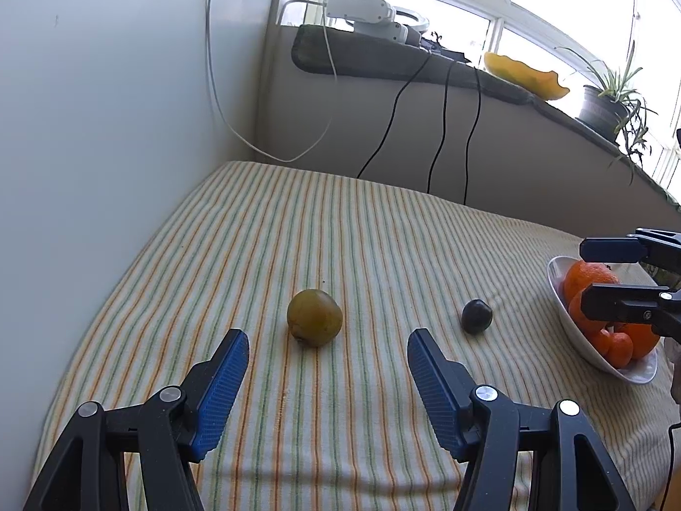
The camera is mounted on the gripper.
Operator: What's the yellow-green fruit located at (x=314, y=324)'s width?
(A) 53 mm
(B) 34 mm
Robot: (B)
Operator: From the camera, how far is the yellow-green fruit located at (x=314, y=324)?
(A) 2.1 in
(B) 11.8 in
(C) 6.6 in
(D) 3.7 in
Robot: (C)
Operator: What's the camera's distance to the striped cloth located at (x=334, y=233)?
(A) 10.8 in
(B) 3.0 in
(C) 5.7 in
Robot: (A)
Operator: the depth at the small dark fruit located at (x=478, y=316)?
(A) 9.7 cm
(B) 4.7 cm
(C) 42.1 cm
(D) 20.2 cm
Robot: (D)
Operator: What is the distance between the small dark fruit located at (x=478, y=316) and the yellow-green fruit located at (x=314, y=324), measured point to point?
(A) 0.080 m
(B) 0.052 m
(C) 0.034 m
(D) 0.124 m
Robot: (D)
